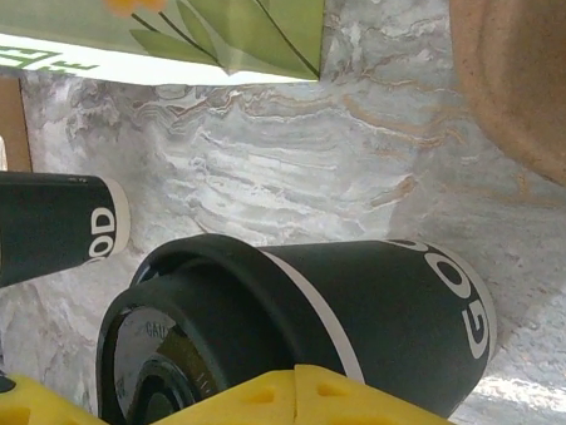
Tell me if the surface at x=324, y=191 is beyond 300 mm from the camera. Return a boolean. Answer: False
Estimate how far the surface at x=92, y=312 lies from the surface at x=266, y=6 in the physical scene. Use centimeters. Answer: 34.1 cm.
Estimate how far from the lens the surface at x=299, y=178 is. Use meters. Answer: 0.244 m.
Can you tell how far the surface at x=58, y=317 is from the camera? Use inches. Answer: 19.9 in.
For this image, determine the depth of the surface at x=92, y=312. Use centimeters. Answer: 44.2 cm.
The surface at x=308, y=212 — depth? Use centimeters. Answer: 24.2 cm.
